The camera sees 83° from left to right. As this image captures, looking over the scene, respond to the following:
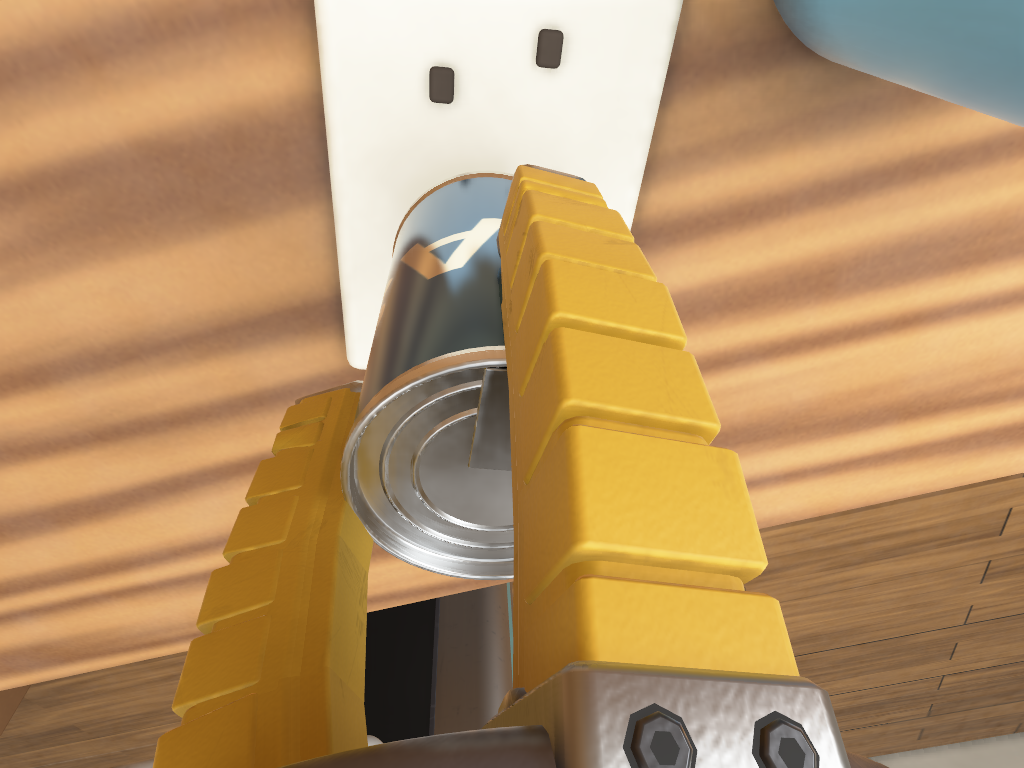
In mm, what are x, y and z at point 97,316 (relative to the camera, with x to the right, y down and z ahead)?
(-199, -32, 276)

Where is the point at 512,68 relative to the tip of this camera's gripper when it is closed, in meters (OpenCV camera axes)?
(0.004, -0.114, 0.069)

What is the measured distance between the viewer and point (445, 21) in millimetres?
200

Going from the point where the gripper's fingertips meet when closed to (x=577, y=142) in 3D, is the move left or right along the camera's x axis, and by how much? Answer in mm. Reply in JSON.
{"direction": "right", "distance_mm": 30}

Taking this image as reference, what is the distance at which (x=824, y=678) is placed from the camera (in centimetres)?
220.4

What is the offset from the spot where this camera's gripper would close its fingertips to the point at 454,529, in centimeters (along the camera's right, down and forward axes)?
(-0.8, 3.3, -1.6)

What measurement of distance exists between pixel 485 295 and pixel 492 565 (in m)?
0.06

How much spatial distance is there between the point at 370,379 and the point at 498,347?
2.9 cm

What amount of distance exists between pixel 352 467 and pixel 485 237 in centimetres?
6.1

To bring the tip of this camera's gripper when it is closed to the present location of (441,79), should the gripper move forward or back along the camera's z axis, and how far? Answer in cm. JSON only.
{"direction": "forward", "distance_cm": 6.6}

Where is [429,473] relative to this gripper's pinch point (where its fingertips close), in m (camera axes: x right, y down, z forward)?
(-0.012, 0.019, -0.027)

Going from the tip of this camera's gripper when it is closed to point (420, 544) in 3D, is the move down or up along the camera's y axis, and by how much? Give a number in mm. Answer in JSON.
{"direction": "down", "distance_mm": 37}

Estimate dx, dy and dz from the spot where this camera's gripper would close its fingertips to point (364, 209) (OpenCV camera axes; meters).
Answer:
(-0.057, -0.071, 0.097)

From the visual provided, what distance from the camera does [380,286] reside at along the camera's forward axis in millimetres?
260

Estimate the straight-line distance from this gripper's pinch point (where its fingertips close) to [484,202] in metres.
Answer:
0.05

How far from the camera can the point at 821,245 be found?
0.905ft

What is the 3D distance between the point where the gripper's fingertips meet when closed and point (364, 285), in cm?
14.0

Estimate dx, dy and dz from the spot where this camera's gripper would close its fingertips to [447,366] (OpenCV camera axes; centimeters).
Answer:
(-0.6, -0.2, -4.7)

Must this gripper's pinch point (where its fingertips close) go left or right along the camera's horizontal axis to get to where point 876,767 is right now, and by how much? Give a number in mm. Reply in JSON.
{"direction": "right", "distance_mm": 32}

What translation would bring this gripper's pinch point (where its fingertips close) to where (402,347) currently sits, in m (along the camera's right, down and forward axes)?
(-0.016, -0.006, -0.033)
